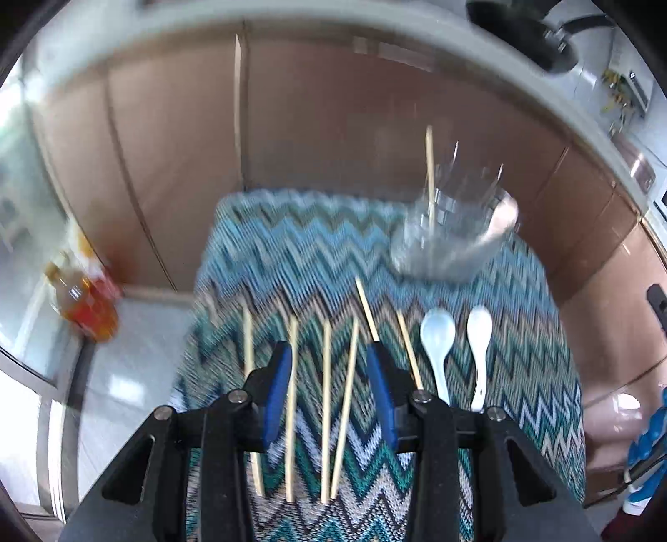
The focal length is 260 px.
Could you estimate how far the spot at pixel (357, 237) is from the camera?
a: 22 cm
b: 12 cm
c: 37 cm
d: 64 cm
c: 37 cm
Which one is closer up, the spot at pixel (388, 434) or the spot at pixel (192, 358)?
a: the spot at pixel (192, 358)
b: the spot at pixel (388, 434)
b: the spot at pixel (388, 434)
Judge whether the spot at pixel (210, 112) lies more than 60 cm away from the camera.
a: Yes
b: No
b: No
What depth would a depth sensor at the camera report for the spot at pixel (139, 155)?
a: 57 cm
b: 33 cm
b: 33 cm
What is the distance between the spot at pixel (238, 166) and the spot at pixel (388, 434), measured point to point?
a: 10 cm
b: 42 cm
c: 21 cm
b: 42 cm
How far does the camera sit from the spot at pixel (480, 423)?
a: 12 cm
b: 6 cm
c: 4 cm
b: 6 cm
what depth is the spot at pixel (238, 166) at
a: 37 cm
b: 21 cm
a: 37 cm
